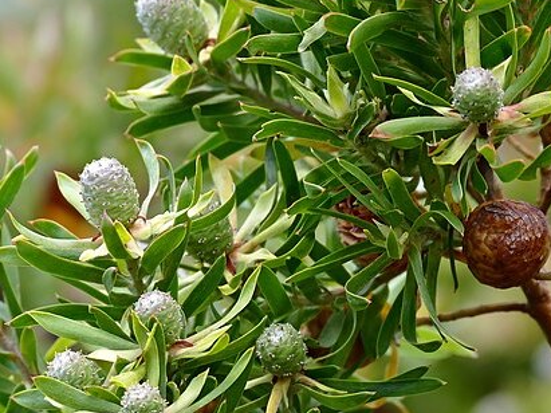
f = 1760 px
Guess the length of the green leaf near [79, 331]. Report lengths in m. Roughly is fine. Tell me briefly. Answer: It's 0.04 meters long.
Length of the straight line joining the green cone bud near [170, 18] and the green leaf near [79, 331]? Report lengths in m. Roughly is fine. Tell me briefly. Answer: About 0.13 meters apart.
